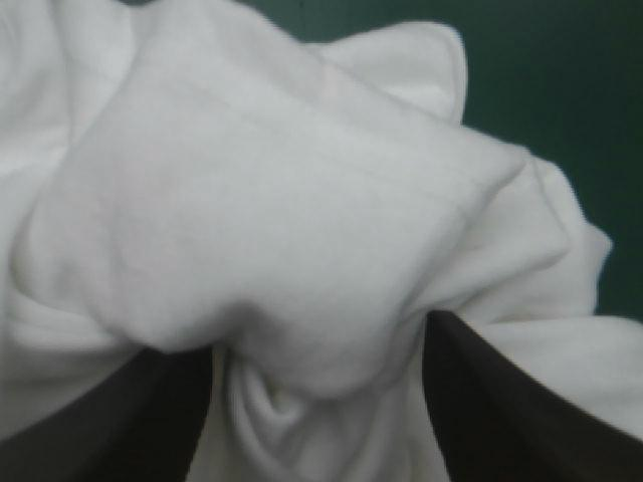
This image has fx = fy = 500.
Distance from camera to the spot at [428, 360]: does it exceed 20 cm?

No

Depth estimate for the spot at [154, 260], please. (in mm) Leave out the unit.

102

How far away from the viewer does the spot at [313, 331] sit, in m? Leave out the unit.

0.101

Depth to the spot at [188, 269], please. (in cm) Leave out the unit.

10.0

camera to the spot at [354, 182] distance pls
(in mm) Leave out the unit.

108

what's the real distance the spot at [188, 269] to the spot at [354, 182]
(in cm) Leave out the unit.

3.9

